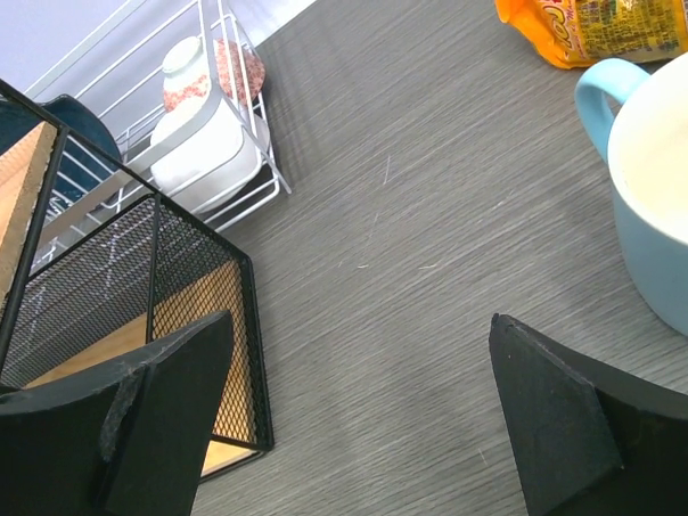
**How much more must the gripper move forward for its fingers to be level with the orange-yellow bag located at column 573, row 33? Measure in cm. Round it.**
20 cm

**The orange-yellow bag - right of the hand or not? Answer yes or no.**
yes

